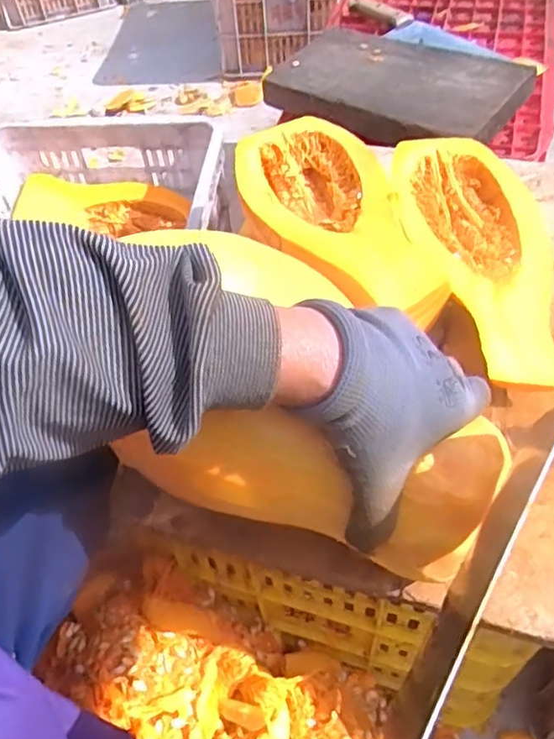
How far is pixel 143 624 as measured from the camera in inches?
19.30

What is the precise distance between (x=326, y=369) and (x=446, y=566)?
146 millimetres

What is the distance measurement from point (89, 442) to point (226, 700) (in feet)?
1.07

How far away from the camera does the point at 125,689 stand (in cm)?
46.2

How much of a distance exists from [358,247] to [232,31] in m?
1.31

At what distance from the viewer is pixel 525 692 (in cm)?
60.9

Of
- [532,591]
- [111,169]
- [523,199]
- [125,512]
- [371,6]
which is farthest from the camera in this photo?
[371,6]

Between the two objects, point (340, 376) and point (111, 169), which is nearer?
point (340, 376)

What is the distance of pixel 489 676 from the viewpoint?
0.52 meters

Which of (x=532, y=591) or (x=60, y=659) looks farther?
(x=60, y=659)

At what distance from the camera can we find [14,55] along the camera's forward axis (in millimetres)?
1792

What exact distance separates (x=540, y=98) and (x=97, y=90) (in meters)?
1.24

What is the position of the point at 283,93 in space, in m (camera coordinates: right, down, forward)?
(0.008, -0.371, 0.824)

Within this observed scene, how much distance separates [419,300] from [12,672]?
37.3 centimetres

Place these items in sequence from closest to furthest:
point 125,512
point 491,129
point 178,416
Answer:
point 178,416, point 125,512, point 491,129

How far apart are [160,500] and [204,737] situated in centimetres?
20.8

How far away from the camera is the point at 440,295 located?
483 mm

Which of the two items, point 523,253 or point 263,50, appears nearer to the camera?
point 523,253

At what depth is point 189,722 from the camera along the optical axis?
48.1cm

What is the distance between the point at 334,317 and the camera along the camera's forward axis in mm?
283

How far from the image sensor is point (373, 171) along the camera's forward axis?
0.57 metres

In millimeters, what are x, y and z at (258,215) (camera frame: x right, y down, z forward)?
(-17, -139, 551)

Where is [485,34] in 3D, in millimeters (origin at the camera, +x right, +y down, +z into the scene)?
(337, -542, 999)
